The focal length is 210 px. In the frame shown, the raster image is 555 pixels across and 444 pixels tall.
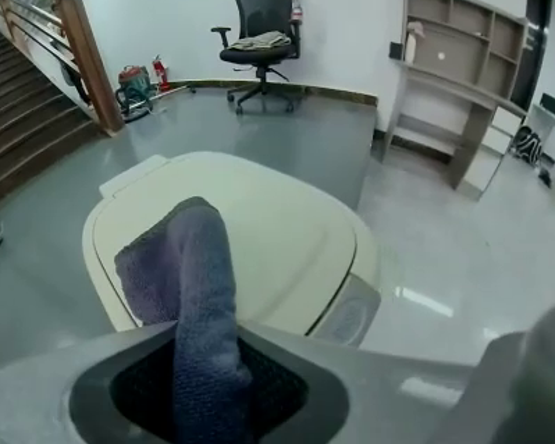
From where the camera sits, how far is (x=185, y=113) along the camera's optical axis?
59.48 inches

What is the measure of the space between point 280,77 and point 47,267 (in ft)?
7.29

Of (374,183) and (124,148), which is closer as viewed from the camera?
(124,148)

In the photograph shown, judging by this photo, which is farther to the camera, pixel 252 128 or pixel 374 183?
pixel 374 183

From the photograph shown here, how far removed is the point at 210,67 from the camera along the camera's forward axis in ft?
6.23

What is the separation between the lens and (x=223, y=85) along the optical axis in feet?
6.64

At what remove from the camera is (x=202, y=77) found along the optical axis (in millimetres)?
2005

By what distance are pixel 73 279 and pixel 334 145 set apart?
133.8 centimetres

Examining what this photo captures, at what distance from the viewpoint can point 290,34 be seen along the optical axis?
4.349 ft

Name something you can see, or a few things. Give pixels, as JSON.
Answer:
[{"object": "staircase", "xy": [4, 103]}, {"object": "office chair", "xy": [263, 6]}]

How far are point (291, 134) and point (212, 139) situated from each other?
18.65 inches

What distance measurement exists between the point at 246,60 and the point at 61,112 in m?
1.66

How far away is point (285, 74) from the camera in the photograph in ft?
5.72

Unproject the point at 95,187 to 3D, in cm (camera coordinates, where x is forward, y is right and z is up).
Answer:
(80.2, -92.3, 18.6)

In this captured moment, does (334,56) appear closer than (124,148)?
No

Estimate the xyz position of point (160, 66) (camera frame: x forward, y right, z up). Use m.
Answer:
(1.954, -1.313, 1.986)

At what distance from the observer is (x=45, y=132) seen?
927 millimetres

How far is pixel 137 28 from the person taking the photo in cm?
165.9
